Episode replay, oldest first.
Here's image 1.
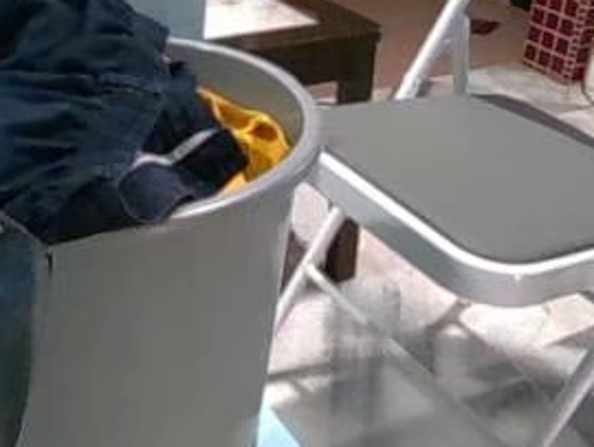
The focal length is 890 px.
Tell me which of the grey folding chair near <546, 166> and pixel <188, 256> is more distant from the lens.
the grey folding chair near <546, 166>
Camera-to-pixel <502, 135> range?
1074 mm
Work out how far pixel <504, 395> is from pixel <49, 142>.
938 mm
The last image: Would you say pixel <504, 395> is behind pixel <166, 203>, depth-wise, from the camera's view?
yes
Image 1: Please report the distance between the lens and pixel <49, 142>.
522 mm
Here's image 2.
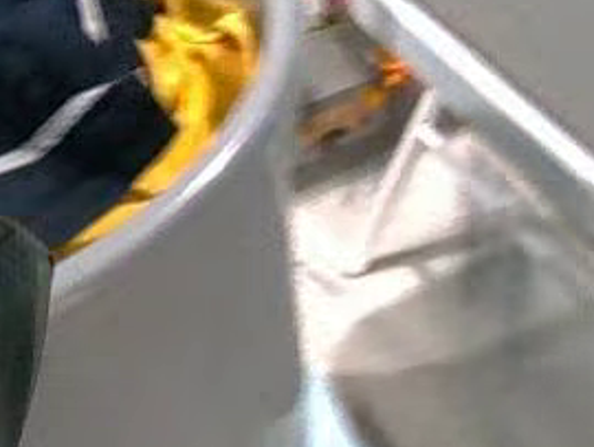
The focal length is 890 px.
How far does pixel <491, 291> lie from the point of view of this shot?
1000 mm
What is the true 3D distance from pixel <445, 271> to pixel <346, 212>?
156 mm
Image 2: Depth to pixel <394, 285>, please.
1025 mm
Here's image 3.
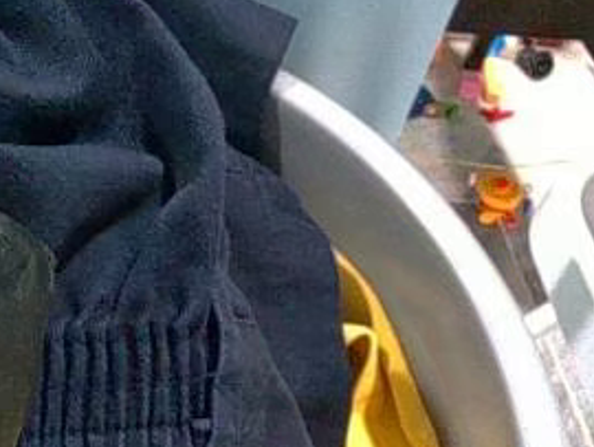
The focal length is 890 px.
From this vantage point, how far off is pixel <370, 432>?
246 mm
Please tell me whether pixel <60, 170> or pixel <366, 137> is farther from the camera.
pixel <366, 137>
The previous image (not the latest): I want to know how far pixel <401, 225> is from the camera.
1087 mm
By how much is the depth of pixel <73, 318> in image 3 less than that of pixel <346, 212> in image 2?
963 mm
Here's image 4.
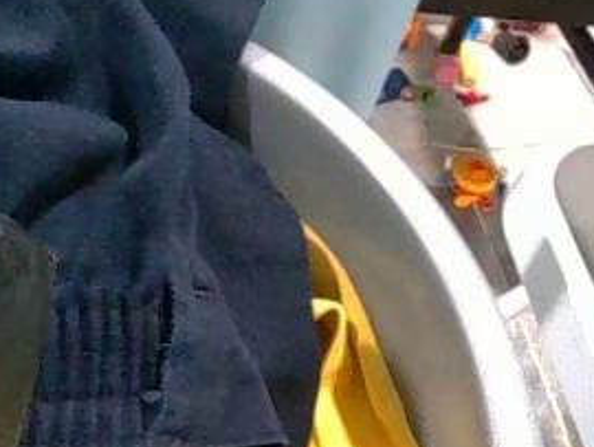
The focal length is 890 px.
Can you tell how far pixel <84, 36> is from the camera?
182 mm
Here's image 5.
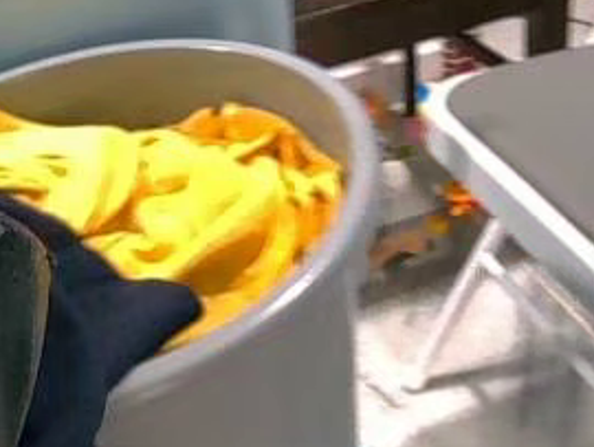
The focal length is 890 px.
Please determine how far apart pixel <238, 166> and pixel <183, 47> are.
113 mm
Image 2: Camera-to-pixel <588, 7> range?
632 mm
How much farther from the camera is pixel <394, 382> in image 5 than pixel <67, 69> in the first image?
518 mm
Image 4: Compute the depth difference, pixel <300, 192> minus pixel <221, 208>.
49 mm
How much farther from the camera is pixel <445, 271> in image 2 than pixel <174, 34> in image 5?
393 mm
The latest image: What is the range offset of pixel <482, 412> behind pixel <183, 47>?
479 mm
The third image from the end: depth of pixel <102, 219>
163 mm
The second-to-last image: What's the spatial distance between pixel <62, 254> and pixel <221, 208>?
94 mm
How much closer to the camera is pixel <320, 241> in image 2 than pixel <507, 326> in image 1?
339 mm
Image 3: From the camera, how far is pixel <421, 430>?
246 mm
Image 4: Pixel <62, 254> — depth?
149 mm
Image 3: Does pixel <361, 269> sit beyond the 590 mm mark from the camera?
no
